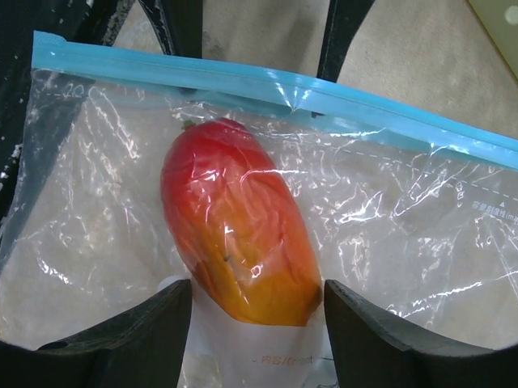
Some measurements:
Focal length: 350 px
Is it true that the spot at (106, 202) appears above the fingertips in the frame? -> Yes.
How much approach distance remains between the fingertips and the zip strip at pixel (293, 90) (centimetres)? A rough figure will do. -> That'd be 5 cm.
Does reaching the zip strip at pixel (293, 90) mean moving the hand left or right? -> Easy: right.
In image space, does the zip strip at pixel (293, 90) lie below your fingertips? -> No.
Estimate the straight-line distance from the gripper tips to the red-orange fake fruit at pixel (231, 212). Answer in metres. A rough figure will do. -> The fingertips are 0.03 m from the red-orange fake fruit at pixel (231, 212).
